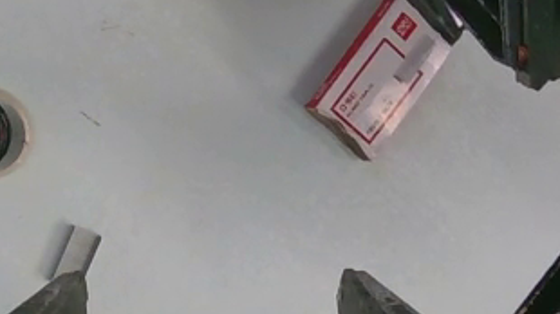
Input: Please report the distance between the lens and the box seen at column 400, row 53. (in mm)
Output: 321 mm
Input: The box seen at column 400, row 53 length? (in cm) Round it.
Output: 7 cm
